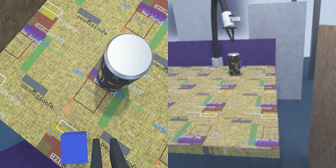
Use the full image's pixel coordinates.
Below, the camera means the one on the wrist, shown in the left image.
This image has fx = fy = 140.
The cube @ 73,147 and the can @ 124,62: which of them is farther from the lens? the cube
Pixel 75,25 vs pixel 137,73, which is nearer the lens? pixel 137,73
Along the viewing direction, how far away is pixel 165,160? 26.5 centimeters
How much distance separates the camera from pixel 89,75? 30.0 centimeters
